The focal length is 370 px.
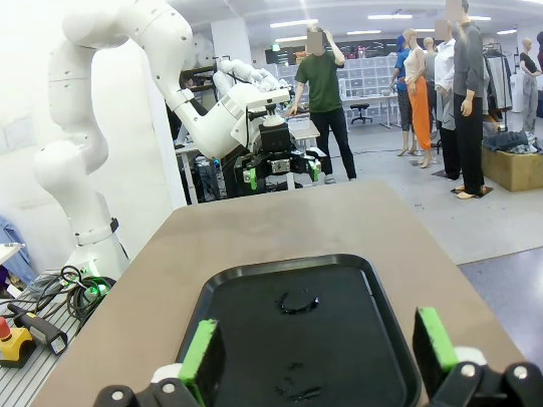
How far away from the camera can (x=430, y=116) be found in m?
3.973

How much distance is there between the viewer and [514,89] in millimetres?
4472

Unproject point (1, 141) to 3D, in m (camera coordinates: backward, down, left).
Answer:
(-1.887, -0.401, 1.743)

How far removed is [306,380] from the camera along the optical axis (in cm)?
33.6

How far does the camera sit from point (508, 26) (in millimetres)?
5360

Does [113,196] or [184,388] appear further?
[113,196]

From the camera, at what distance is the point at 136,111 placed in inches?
69.48

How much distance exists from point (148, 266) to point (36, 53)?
71.66 inches

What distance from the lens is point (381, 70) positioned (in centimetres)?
536.2

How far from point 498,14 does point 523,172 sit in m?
4.287

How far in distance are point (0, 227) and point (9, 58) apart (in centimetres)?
108.9

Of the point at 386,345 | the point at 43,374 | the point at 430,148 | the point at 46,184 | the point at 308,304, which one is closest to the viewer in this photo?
the point at 386,345

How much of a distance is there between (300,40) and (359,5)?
111.4 centimetres

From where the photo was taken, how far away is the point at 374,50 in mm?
5257

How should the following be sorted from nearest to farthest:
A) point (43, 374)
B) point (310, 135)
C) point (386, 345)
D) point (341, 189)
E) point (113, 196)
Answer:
point (386, 345) < point (43, 374) < point (341, 189) < point (113, 196) < point (310, 135)

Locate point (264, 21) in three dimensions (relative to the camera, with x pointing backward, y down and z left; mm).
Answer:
(-5271, -2858, 127)

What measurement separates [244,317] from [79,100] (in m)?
0.625

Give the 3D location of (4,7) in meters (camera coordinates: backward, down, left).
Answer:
(-1.570, -1.205, 1.651)

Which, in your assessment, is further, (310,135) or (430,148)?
(430,148)

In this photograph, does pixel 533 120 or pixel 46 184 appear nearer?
pixel 46 184

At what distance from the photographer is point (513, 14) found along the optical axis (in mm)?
5034

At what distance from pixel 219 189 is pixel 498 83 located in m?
3.469

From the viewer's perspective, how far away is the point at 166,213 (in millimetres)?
1959
